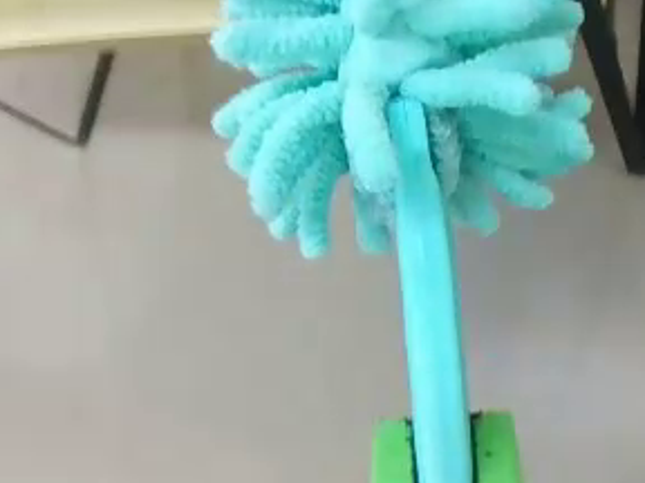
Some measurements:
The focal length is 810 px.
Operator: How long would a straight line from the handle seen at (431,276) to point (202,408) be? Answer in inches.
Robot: roughly 15.2 in
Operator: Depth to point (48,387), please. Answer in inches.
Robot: roughly 21.5 in
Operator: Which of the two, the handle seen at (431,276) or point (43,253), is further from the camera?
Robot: point (43,253)
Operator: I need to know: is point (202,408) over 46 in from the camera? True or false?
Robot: false
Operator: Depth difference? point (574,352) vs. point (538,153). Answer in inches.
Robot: roughly 10.4 in
